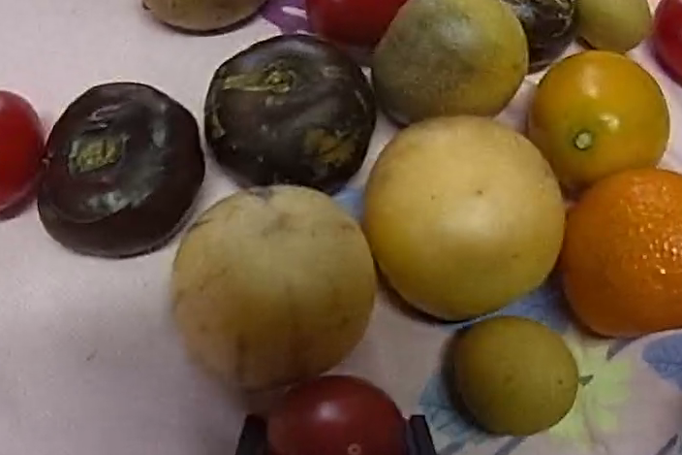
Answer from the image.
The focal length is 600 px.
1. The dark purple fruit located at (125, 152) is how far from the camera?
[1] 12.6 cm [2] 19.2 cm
1
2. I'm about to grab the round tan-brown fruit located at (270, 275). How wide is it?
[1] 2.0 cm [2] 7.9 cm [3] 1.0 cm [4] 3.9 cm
4
